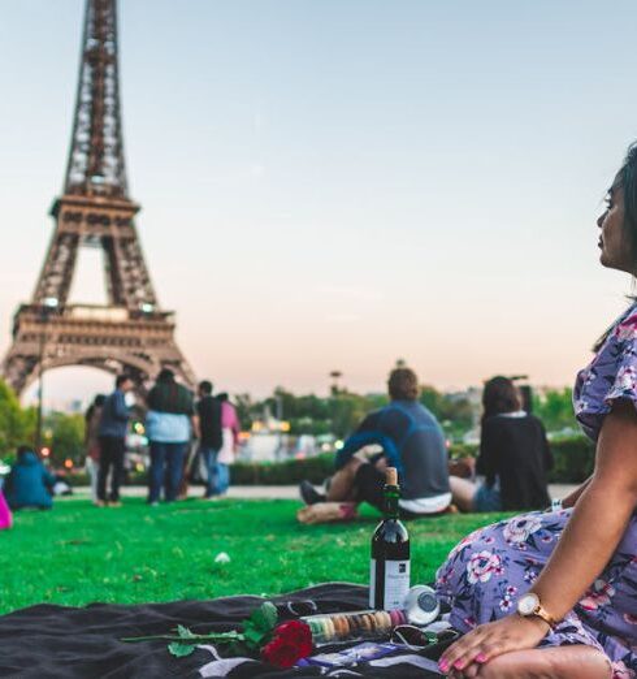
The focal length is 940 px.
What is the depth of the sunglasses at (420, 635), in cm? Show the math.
Edges: (391, 635), (457, 637)
Actual size ≈ 21.0 cm
Size in pixels = √((457 - 391)² + (637 - 635)²) = 66 px
Depth = focal length · actual size / size in pixels = 940 · 21.0 / 66 = 299.1 cm
